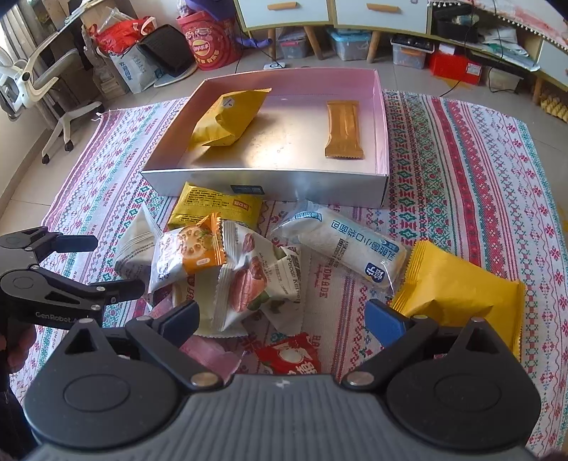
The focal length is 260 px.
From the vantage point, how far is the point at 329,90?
32.3 cm

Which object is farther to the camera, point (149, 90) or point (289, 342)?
point (149, 90)

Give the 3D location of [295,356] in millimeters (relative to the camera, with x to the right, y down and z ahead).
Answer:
(9, 77, 165)

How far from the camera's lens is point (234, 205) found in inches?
8.82

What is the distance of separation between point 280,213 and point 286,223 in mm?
40

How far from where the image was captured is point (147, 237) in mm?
220

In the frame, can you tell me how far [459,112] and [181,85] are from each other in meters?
1.301

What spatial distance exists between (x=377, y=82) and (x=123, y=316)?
392 millimetres

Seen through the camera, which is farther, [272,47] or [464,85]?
[272,47]

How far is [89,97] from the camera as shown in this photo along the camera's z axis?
1.316 meters

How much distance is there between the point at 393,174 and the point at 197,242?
0.655 feet

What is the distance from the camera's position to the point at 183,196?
0.743 ft

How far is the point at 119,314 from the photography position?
235mm

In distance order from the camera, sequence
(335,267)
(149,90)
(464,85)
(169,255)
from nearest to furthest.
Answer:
(169,255) → (335,267) → (464,85) → (149,90)

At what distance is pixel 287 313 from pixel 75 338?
14.6cm

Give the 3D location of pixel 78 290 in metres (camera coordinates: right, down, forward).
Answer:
(-0.141, 0.034, 0.141)

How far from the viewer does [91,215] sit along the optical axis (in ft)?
1.021

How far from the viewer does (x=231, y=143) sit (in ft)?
0.972

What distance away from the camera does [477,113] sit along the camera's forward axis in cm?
27.4

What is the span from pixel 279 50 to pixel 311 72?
3.159 ft

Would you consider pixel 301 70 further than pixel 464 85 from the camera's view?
No

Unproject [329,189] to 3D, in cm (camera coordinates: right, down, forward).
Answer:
(4.1, -4.5, 22.4)

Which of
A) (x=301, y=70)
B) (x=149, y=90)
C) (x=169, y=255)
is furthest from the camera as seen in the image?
(x=149, y=90)
